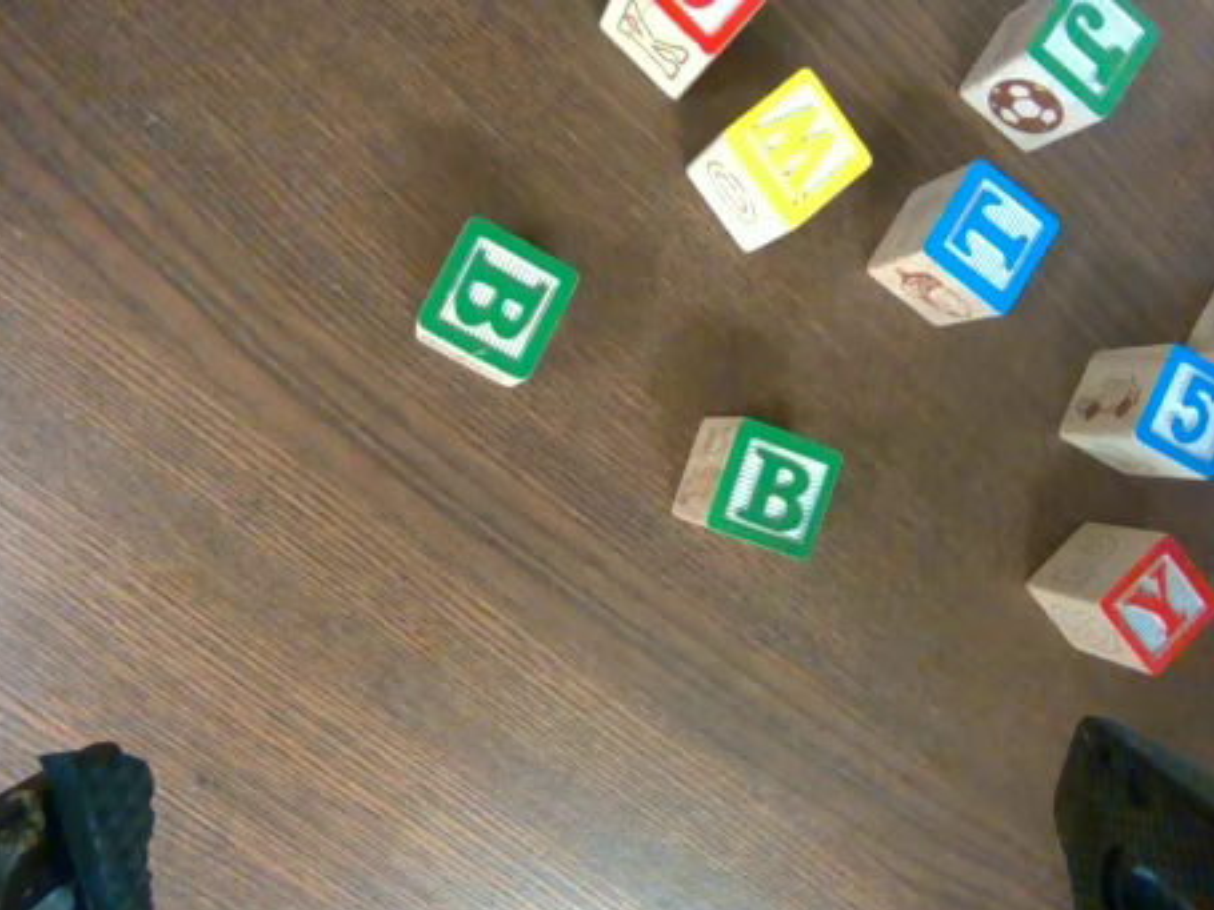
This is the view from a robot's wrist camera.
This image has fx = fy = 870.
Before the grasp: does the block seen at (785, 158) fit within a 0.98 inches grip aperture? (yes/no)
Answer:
No
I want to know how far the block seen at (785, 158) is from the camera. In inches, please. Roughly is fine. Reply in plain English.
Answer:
The block seen at (785, 158) lies at roughly 8 inches from the camera.
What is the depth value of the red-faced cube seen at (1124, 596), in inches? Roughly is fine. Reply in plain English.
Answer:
In this image, the depth of the red-faced cube seen at (1124, 596) is roughly 9 inches.
